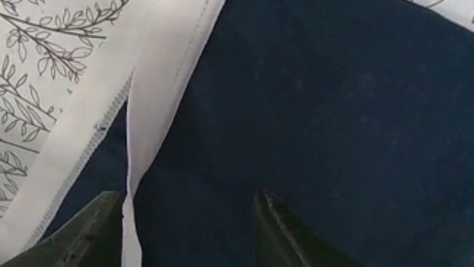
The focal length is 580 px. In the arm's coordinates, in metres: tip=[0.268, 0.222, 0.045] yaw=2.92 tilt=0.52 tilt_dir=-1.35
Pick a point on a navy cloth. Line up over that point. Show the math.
Navy cloth: at (422, 148)
Going straight down, the gripper lands at: (206, 165)
Offset right in the image: about 0.059 m
Offset up in the image: about 0.013 m
Image right, in the arm's axes = (cos(yaw), sin(yaw)) = (cos(2.92), sin(2.92)) = (-0.976, 0.220)
Image up, in the arm's axes = (-sin(yaw), cos(yaw)) = (-0.220, -0.976)
Move = offset right * image right + offset up * image up = 0.059 * (-0.976, 0.220) + 0.013 * (-0.220, -0.976) = (-0.060, 0.000) m
Target = tip + move = (0.268, 0.222) + (-0.060, 0.000) = (0.208, 0.222) m
Length of the move = sqrt((-0.060)^2 + 0.000^2) = 0.060 m
Lined up before moving (within 0.02 m)? 0.060 >= 0.02, so no
